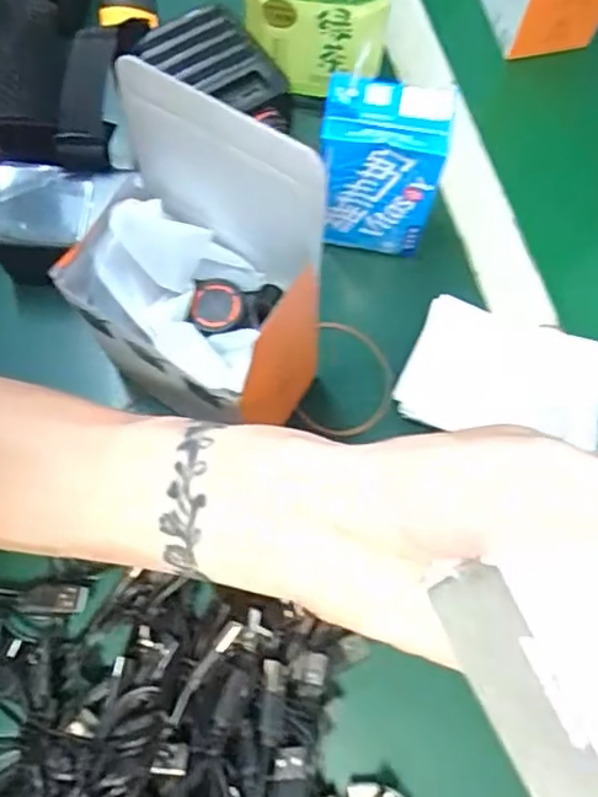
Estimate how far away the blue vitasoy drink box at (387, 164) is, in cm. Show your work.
Edge pixels: (388, 80), (388, 255)
Real size ≈ 9.7 cm
Size in the image = 255 - 80 = 175 px
Focal length ≈ 700 px
Depth = focal length × real size / size in the image = 700 × 9.7 / 175 = 38.8 cm
